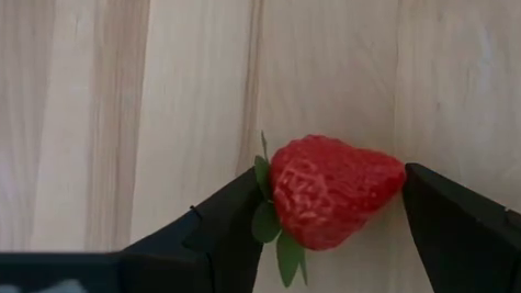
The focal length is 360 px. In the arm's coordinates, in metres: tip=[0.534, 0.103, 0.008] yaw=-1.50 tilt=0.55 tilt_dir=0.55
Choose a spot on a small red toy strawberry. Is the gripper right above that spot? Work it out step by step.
Small red toy strawberry: pixel (326, 191)
Where the gripper would land: (335, 178)
Error right in the picture ≈ 0.002 m
Error up in the picture ≈ -0.002 m
Picture right, in the arm's axes = (cos(yaw), sin(yaw)) = (cos(-1.50), sin(-1.50)) = (0.071, -0.997)
Picture up, in the arm's axes = (-sin(yaw), cos(yaw)) = (0.997, 0.071)
Move = error right × picture right + error up × picture up = 0.002 × (0.071, -0.997) + (-0.002) × (0.997, 0.071) = (-0.002, -0.002) m
Target = tip + move = (0.534, 0.103) + (-0.002, -0.002) = (0.532, 0.101) m
Distance to move = √((-0.002)² + (-0.002)²) = 0.003 m
Lined up (within 0.02 m)? 0.003 < 0.02, so yes
